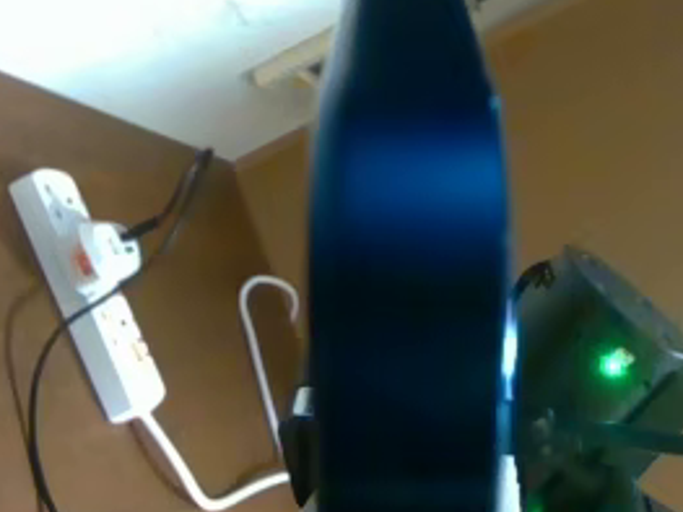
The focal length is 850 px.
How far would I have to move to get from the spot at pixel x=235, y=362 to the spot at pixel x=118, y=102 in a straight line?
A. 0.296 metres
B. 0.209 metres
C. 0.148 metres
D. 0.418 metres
A
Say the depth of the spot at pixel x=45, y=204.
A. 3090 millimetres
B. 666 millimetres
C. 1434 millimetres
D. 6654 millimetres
B
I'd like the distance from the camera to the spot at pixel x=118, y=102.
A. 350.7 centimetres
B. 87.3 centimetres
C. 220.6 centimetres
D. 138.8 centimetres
B
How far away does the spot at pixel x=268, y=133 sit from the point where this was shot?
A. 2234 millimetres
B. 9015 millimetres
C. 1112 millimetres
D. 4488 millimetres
C
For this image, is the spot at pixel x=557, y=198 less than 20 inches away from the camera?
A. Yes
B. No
B
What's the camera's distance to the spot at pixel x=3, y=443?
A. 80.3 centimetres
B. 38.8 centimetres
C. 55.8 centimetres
C
